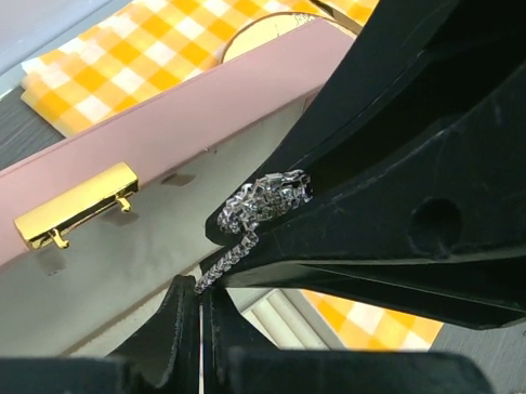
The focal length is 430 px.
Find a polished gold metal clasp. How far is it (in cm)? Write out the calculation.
Position in the image: (42, 226)
Edges: (26, 241), (137, 181)
Span in the image = sqrt((137 - 26)^2 + (241 - 181)^2) = 126 px
True span ≈ 3.1 cm
Depth = focal length * true span / span in the image = 430 * 3.1 / 126 = 10.6 cm
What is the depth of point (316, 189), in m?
0.100
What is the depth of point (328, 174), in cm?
9.5
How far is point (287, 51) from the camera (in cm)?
14.5
